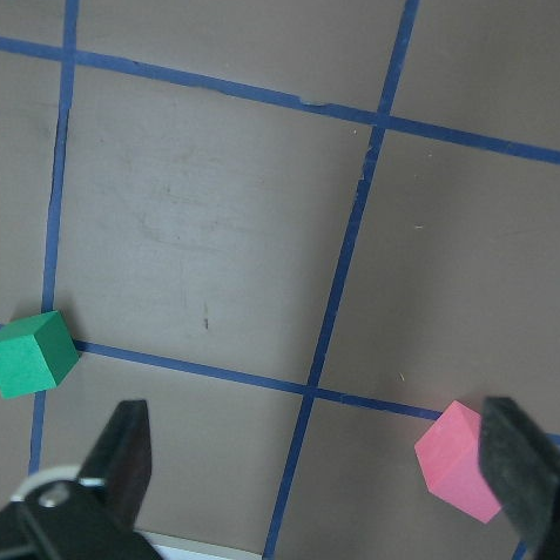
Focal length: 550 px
Query: Suppose the image is mirrored so that its top and bottom trade places. Is the pink cube located at (447, 447) then on the left or right side?
Result: Right
Query: If a tool sweeps the pink cube located at (447, 447) leftward in the camera image, does the pink cube located at (447, 447) get closer to the green cube located at (31, 355)?
Result: Yes
Query: Which edge of the photo, left or right, is the green cube located at (31, 355) nearer to?
Result: Left
